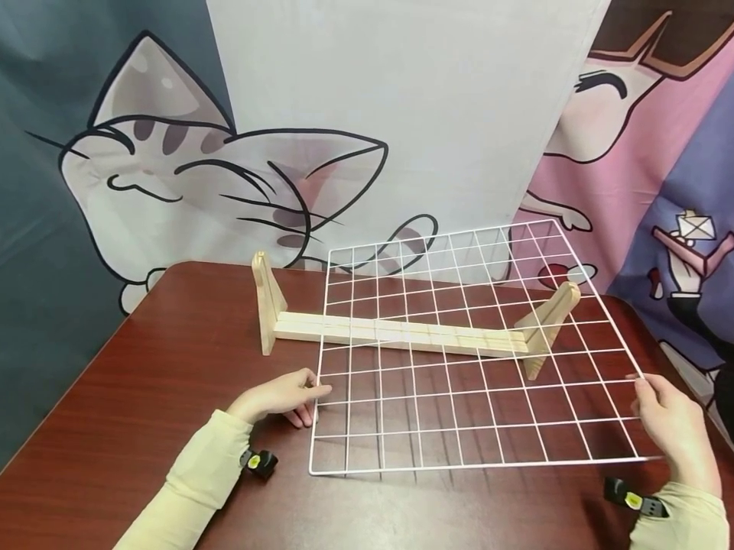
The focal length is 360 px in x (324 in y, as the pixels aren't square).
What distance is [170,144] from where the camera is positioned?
1.921 feet

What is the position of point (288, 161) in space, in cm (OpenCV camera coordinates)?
(-13.4, -21.5, 61.2)

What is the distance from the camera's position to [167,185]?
63.9 centimetres

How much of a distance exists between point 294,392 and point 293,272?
382mm

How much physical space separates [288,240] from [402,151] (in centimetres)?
30.6

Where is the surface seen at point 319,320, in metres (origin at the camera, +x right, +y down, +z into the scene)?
(-0.082, 0.088, 0.625)

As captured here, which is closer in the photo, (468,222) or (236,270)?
(468,222)

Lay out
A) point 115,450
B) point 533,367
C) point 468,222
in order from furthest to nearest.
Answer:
point 468,222 → point 533,367 → point 115,450

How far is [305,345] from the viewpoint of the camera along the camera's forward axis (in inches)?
25.00

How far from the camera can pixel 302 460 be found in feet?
1.574

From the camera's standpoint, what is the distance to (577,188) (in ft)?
2.030

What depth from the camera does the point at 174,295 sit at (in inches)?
28.11

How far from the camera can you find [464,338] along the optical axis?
615mm

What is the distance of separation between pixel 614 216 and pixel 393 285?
44.0 centimetres

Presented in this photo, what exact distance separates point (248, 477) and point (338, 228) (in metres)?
0.480

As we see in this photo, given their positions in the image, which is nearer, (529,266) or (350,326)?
(350,326)

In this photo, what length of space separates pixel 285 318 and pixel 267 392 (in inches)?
8.12

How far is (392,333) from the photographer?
62.8 cm

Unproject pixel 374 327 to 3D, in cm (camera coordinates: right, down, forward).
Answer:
(1.3, 10.4, 63.6)

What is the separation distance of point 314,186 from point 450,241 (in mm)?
292

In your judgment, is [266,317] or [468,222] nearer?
[266,317]

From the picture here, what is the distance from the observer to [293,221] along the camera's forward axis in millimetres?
703

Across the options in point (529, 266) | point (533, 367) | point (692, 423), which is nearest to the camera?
point (692, 423)
